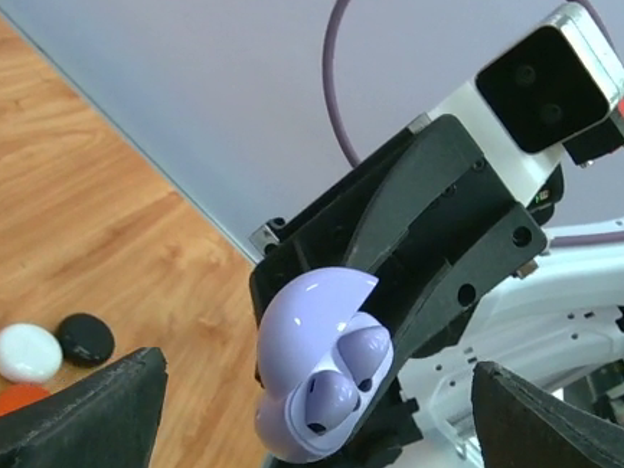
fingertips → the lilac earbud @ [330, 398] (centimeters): 1.2
